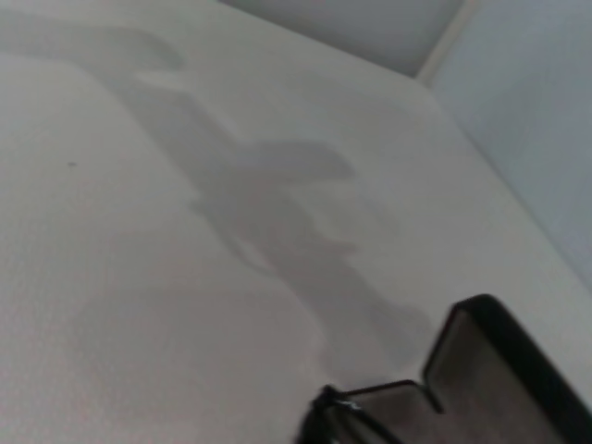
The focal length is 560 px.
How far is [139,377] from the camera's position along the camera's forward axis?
8.41 inches

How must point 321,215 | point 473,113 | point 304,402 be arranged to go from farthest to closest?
point 473,113 → point 321,215 → point 304,402

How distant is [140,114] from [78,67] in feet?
0.162

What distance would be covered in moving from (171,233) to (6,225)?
73 millimetres

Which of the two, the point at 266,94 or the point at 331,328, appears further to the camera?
the point at 266,94

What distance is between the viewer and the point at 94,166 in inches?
11.39

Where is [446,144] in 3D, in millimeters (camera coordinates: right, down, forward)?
(144, -79, 562)

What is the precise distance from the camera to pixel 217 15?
0.538 m

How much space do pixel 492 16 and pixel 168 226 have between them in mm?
472

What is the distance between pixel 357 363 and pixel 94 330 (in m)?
0.124

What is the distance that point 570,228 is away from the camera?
1.607 ft

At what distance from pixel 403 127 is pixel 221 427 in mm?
395

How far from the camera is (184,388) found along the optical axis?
0.219m

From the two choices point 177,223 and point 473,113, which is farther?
point 473,113

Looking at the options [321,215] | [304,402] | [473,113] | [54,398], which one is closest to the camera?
[54,398]

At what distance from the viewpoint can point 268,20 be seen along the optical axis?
59.5 centimetres

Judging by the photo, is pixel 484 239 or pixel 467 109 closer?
pixel 484 239

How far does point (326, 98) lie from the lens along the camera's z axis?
50.9cm

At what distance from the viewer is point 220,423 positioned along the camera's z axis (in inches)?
8.49

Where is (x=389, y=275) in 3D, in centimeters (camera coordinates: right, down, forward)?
(5.4, 3.2, 34.6)

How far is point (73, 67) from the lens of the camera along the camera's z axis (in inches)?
13.71

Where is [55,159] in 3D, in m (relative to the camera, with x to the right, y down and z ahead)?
(-0.122, -0.032, 0.280)

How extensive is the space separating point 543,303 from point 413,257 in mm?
115
